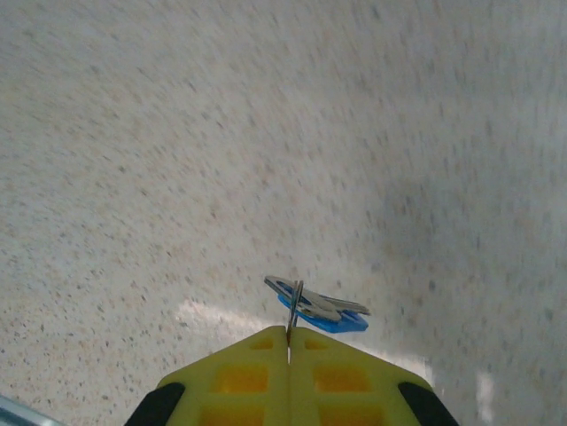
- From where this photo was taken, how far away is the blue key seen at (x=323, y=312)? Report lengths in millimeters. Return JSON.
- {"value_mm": 126}
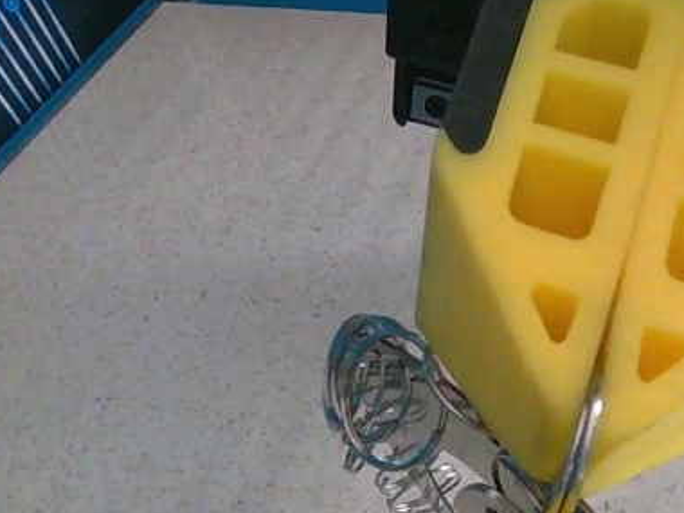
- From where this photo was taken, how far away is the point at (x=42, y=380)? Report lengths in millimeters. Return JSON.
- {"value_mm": 529}
